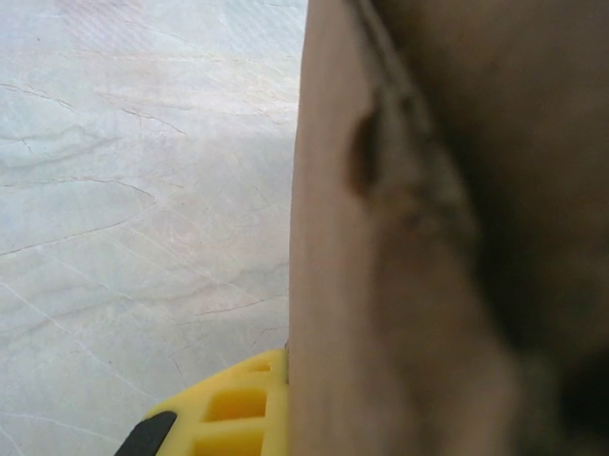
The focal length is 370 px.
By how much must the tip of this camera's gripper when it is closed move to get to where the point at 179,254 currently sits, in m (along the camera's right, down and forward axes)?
(-0.062, -0.022, 0.099)

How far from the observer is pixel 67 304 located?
171mm

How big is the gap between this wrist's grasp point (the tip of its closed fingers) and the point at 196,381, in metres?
0.083

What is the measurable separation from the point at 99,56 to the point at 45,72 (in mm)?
40

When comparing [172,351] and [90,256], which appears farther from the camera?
[90,256]

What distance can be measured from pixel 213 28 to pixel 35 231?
227mm

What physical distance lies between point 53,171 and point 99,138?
0.114 ft

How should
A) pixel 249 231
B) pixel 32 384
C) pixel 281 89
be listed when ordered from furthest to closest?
pixel 281 89, pixel 249 231, pixel 32 384

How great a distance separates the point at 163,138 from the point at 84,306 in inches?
4.60

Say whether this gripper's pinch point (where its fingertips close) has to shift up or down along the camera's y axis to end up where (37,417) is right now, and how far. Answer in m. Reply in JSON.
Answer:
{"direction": "down", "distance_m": 0.038}

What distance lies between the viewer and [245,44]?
1.024 feet

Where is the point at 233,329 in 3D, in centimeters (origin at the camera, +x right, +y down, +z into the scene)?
(-3.0, 4.6, 17.1)

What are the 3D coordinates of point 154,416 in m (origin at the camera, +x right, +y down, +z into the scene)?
(-0.024, 0.031, 0.061)

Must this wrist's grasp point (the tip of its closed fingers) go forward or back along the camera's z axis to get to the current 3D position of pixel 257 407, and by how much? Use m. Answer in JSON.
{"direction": "back", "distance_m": 0.023}

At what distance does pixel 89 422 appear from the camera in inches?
5.70

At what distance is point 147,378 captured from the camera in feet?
0.511

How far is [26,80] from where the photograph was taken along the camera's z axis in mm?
263

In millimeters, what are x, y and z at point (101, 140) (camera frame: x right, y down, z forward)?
(-125, -56, 234)

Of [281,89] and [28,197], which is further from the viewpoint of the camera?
[281,89]

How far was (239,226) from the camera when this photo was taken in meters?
0.204

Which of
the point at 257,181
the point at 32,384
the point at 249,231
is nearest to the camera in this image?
the point at 32,384

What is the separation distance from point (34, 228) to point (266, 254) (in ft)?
0.401

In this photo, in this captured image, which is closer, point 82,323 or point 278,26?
point 82,323

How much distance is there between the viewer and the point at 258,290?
0.601 ft

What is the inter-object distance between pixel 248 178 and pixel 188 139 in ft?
0.169

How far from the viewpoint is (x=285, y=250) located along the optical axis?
0.198 m

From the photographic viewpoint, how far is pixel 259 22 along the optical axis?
33.5cm
